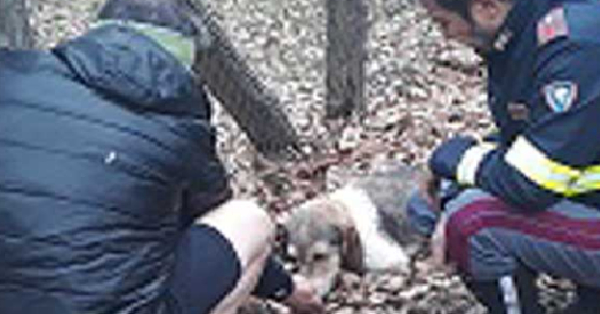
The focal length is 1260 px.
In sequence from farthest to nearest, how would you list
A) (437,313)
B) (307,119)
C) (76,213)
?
(307,119)
(437,313)
(76,213)

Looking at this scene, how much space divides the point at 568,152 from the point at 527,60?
1.05 feet

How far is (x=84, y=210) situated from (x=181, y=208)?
52cm

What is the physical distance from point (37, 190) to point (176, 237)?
0.51m

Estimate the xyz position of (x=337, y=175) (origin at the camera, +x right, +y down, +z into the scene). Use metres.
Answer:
(0.18, 0.09, 5.98)

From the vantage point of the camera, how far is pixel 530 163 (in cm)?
380

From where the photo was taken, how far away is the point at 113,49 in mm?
3690

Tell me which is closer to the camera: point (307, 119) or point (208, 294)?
point (208, 294)

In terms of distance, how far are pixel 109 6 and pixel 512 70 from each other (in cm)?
126

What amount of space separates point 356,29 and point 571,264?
2643 mm

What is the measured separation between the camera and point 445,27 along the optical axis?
13.2 ft

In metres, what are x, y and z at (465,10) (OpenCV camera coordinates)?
(0.52, -0.46, 3.93)

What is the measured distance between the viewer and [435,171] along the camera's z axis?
4.22 meters

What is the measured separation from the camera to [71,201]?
3531 millimetres

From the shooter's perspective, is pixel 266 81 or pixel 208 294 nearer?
pixel 208 294

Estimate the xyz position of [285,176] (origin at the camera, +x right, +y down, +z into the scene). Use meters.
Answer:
(-0.07, 0.09, 5.98)

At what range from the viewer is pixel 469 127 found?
6.47 meters

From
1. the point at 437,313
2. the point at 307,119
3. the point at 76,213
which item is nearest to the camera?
the point at 76,213

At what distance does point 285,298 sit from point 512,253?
33.5 inches

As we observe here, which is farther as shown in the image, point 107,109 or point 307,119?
point 307,119

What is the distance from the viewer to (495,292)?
408 centimetres

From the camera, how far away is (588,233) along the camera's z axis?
12.9 feet

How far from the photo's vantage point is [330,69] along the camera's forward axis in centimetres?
653
